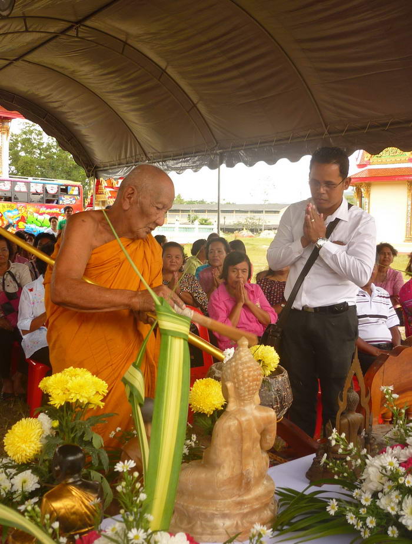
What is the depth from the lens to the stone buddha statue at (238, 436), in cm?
93.6
